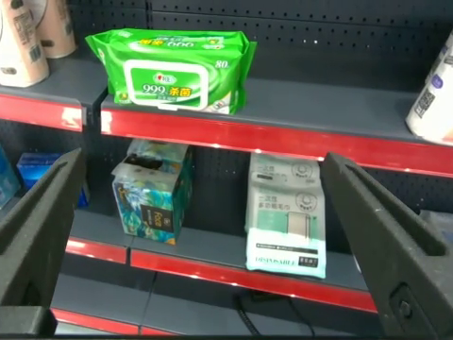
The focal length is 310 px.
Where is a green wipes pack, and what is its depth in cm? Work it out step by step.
Position in the image: (170, 72)
Edge pixels: (105, 69), (247, 73)
Apparent size = √((247 - 105)² + (73 - 69)²) = 142 px
True size ≈ 19.4 cm
Depth = focal length × true size / apparent size = 310 × 19.4 / 142 = 42.4 cm
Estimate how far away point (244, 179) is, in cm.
87.4
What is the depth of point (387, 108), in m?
0.473
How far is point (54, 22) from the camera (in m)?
0.541
